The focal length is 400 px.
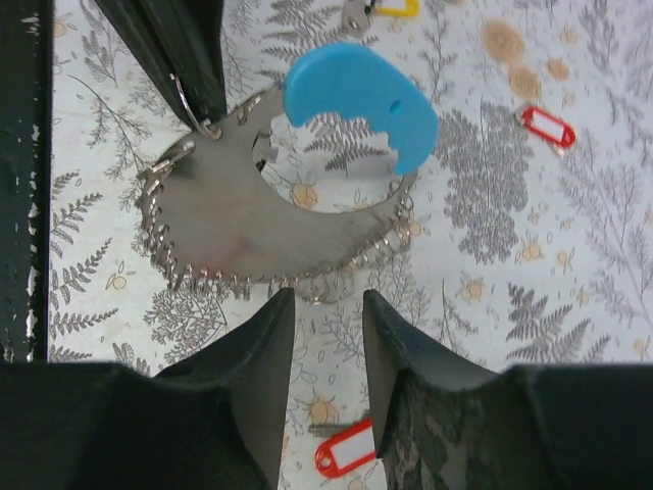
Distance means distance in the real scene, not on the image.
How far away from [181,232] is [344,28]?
0.779ft

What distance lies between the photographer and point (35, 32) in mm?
255

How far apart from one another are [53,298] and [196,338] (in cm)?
8.4

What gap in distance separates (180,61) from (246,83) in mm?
178

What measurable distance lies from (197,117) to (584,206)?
308mm

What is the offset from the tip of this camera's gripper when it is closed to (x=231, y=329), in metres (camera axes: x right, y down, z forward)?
(-0.060, 0.030, 0.094)

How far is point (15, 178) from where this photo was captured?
0.773 feet

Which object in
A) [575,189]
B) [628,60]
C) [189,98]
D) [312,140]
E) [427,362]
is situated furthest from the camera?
[628,60]

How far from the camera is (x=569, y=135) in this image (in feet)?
1.05

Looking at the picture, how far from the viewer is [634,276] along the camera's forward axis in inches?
12.18

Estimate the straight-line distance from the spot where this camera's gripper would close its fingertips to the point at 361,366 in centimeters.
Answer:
12.0

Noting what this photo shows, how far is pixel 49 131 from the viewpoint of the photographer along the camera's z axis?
24.5 centimetres

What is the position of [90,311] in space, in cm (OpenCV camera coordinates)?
(-13.9, 3.6, 22.9)

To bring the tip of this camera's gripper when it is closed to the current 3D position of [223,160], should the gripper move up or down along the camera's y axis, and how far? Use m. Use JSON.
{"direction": "up", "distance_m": 0.048}

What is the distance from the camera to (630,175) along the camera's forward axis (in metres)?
0.33

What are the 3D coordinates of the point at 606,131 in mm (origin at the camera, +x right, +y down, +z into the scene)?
(233, -100, 333)

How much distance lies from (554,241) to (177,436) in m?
0.32

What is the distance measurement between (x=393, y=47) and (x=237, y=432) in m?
0.31

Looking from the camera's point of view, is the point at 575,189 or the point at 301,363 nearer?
the point at 301,363

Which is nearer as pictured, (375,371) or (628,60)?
(375,371)

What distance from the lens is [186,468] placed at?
0.183 ft

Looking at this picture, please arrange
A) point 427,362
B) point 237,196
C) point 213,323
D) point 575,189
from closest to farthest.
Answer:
point 427,362
point 237,196
point 213,323
point 575,189

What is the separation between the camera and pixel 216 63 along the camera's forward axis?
126 millimetres

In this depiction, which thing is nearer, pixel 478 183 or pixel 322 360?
pixel 322 360

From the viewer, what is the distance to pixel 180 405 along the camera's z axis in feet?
0.15

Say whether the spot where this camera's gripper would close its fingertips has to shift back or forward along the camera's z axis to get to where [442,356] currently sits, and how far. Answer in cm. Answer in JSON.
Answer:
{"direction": "back", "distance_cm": 6.4}

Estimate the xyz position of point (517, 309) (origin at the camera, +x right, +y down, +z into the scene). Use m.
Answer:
(0.134, 0.043, 0.284)
